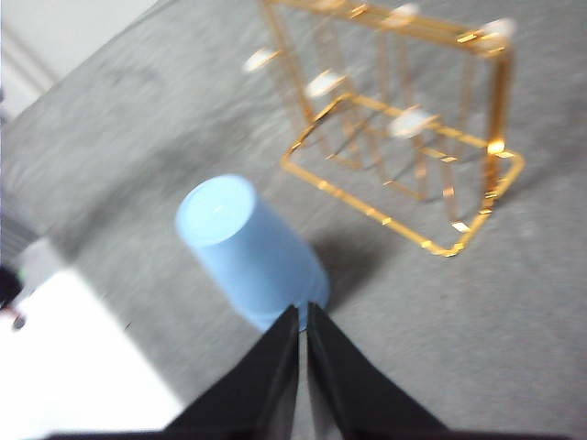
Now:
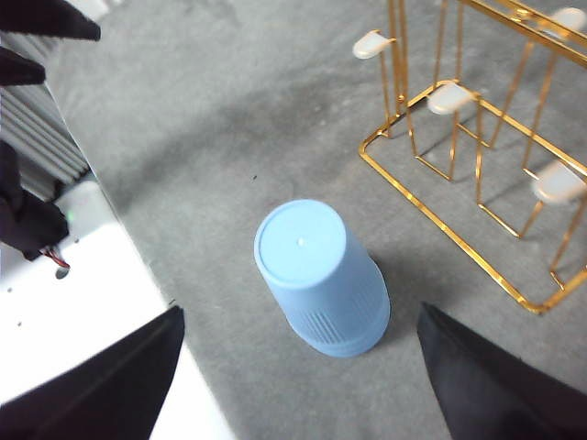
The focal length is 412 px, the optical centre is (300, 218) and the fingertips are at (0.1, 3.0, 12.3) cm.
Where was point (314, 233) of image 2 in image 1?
[227, 199]
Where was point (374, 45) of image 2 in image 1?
[262, 58]
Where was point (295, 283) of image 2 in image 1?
[215, 240]
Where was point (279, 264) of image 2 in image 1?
[202, 230]
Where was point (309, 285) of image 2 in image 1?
[226, 238]
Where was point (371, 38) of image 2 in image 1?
[259, 54]
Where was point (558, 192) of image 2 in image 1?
[412, 128]
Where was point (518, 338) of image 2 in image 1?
[439, 280]
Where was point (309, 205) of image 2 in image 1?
[222, 181]
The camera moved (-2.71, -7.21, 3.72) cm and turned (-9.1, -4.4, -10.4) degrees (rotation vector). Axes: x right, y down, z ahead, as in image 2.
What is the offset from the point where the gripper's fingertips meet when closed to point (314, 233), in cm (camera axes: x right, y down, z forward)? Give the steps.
Same point in image 1: (227, 199)
Lens distortion: small
With the camera's turn undone = (227, 199) rotated by (9.1, 4.4, 10.4) degrees = (269, 123)
Disparity in y = 123 - 233 = -110 px
Pixels from centre = 123 - 218 = -95 px
Depth = (focal length * move down - pixels from centre * move ahead) / disparity = (412 * (-7.21) - (-95) * 3.72) / (-110) = (-2970.52 - (-353.4)) / (-110) = -2617.12 / (-110) = 23.8 cm
Right of the camera = (x - centre x) * depth / focal length = (314 - 300) * 23.8 / 412 = 0.8 cm
Down from the camera = (y - centre y) * depth / focal length = (233 - 218) * 23.8 / 412 = 0.9 cm
Offset = (right, down, depth) - fingertips = (0.8, 0.9, 23.8) - (0.1, 3.0, 12.3) = (0.7, -2.1, 11.5) cm
If I closed now, would that point be between the fingertips? no
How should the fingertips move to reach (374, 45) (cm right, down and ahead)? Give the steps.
Same point in image 1: (262, 58)
Lens distortion: small
With the camera's turn undone = (262, 58) rotated by (9.1, 4.4, 10.4) degrees = (330, -24)
Disparity in y = -24 - 45 = -69 px
Pixels from centre = -24 - 218 = -242 px
Depth = (focal length * move down - pixels from centre * move ahead) / disparity = (412 * (-7.21) - (-242) * 3.72) / (-69) = (-2970.52 - (-900.24)) / (-69) = -2070.28 / (-69) = 30.0 cm
Right of the camera = (x - centre x) * depth / focal length = (374 - 300) * 30.0 / 412 = 5.4 cm
Down from the camera = (y - centre y) * depth / focal length = (45 - 218) * 30.0 / 412 = -12.6 cm
Offset = (right, down, depth) - fingertips = (5.4, -12.6, 30.0) - (0.1, 3.0, 12.3) = (5.3, -15.6, 17.7) cm
If I closed now, would that point be between the fingertips? no
